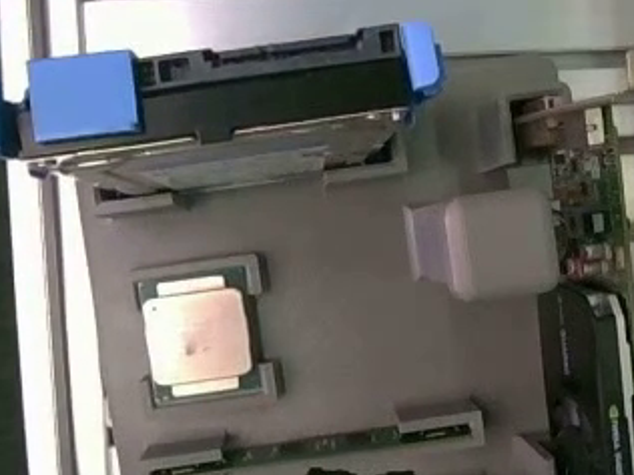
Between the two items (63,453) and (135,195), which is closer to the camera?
(135,195)

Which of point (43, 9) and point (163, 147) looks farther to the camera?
point (43, 9)

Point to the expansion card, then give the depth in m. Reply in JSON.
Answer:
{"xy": [588, 393], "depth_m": 0.285}

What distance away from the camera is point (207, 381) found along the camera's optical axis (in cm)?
33.5

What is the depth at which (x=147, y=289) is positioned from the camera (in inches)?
13.25

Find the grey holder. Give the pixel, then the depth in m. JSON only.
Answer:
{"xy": [336, 339], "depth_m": 0.348}

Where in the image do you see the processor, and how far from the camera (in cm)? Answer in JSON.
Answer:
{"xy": [195, 331], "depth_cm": 33.3}

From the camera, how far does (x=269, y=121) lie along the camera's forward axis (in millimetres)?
200

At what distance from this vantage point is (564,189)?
1.034 feet

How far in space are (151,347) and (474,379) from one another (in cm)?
14.2

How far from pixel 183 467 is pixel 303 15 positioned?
20.5cm

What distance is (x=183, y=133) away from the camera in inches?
7.88

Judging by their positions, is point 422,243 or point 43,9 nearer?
point 422,243

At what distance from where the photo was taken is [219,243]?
34.7cm

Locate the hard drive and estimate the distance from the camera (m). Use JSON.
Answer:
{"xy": [223, 103], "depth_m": 0.200}

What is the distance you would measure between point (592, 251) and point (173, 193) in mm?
162

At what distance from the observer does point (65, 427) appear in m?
0.360

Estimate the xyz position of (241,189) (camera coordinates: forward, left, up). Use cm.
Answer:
(34.7, 3.3, 2.1)

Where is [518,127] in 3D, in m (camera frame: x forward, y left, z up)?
(0.319, -0.082, 0.045)

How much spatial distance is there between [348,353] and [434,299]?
0.148 feet

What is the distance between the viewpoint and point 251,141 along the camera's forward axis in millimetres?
213
